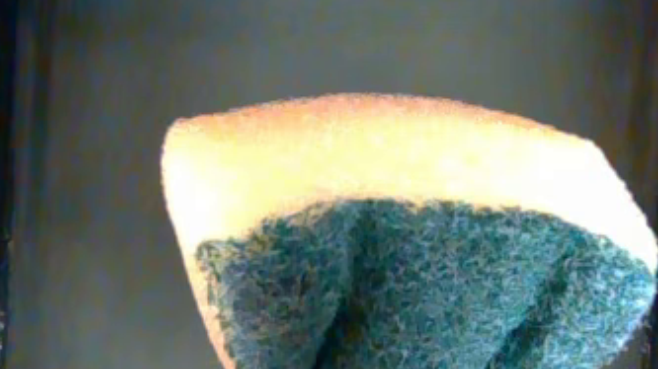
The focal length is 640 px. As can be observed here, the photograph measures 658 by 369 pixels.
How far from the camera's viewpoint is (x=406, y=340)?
0.068 m

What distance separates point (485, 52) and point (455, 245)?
123 mm

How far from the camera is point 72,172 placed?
0.177 m

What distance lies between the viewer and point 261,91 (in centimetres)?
17.7

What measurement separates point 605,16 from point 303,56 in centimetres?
8.5

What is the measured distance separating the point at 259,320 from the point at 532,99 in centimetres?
13.0

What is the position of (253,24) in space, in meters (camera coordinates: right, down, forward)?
(-0.019, -0.043, 0.177)

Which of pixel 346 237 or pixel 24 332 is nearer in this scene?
pixel 346 237

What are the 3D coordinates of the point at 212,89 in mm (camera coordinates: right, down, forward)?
(-30, -25, 177)

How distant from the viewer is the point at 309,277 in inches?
2.59

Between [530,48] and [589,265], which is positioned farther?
[530,48]

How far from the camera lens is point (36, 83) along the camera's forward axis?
178 millimetres

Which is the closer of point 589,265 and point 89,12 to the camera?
point 589,265

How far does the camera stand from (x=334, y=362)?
71 millimetres

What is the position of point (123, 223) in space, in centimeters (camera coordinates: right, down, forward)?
(-5.4, 1.1, 17.7)

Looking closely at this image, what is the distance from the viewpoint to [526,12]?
0.175 metres

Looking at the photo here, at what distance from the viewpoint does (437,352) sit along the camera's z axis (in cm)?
6.8

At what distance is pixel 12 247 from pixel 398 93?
0.359ft

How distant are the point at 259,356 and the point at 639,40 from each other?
0.498 ft

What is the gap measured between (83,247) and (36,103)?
0.040 metres

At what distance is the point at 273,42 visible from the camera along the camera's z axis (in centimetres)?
17.7
